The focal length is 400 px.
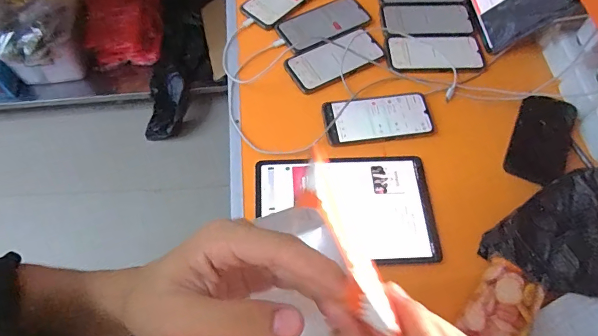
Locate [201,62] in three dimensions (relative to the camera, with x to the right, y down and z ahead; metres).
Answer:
(-0.408, -0.440, 1.670)

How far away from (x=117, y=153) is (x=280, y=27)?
1128 mm

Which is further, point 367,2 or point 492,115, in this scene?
point 367,2

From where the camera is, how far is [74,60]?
1476mm

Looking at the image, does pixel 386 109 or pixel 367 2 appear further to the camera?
pixel 367 2

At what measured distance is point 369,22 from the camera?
2.375 feet

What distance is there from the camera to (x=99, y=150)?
159.7 centimetres

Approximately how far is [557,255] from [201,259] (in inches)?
19.15

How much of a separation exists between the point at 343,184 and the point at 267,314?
41.1 centimetres

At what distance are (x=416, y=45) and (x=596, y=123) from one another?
30.7 centimetres

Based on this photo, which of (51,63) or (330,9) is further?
(51,63)

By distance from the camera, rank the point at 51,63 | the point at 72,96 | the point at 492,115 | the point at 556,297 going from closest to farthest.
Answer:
the point at 556,297
the point at 492,115
the point at 51,63
the point at 72,96

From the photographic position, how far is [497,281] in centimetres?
49.1

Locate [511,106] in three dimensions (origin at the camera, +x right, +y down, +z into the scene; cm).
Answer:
(33.9, -9.9, 63.6)

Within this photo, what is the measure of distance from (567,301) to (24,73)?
1671 millimetres

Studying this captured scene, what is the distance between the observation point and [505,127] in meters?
0.630

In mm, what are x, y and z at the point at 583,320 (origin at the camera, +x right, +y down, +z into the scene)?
(345, 185, 485)

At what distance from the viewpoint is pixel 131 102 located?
1.588 meters

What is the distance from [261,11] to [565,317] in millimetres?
674

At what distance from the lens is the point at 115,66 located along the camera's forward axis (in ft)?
5.115

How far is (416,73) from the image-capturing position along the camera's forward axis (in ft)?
2.244

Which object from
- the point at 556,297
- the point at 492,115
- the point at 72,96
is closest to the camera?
the point at 556,297

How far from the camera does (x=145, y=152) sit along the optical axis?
5.226ft
